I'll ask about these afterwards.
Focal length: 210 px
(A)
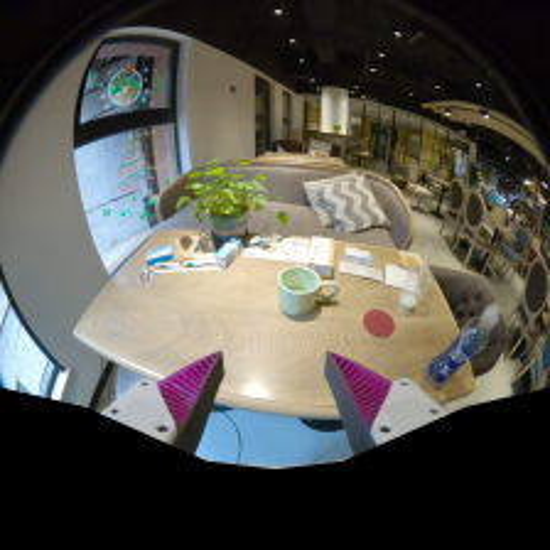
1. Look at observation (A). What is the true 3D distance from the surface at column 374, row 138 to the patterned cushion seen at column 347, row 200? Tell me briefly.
Just about 527.1 cm.
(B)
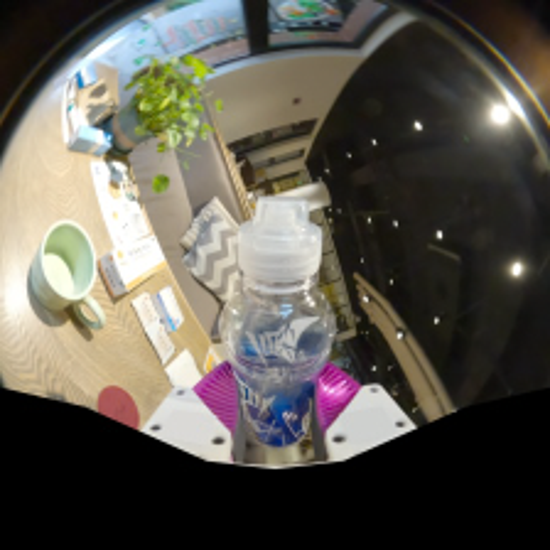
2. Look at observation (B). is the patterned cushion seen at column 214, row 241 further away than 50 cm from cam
yes
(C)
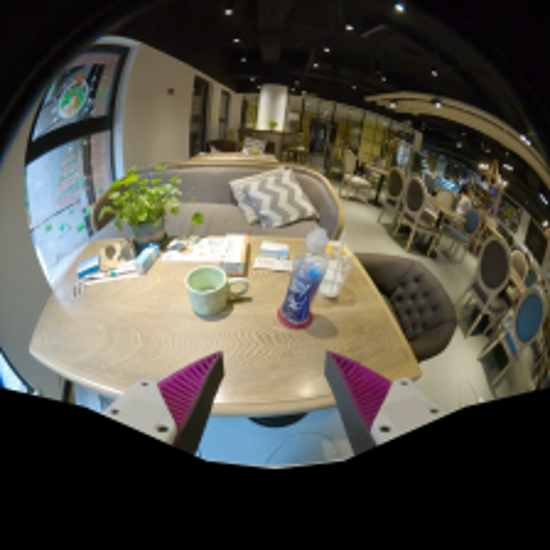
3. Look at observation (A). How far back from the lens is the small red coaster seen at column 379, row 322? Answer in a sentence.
Its depth is about 49.9 cm.
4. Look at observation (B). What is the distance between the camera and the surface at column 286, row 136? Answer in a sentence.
It's roughly 400.6 cm from the lens.
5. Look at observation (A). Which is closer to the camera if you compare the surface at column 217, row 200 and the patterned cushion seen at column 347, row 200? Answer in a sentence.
The surface at column 217, row 200 is the nearer one.
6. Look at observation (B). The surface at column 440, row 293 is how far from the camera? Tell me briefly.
Estimated at 256.4 cm.
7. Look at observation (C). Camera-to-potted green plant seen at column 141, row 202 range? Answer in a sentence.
The potted green plant seen at column 141, row 202 sits about 57.0 cm away.
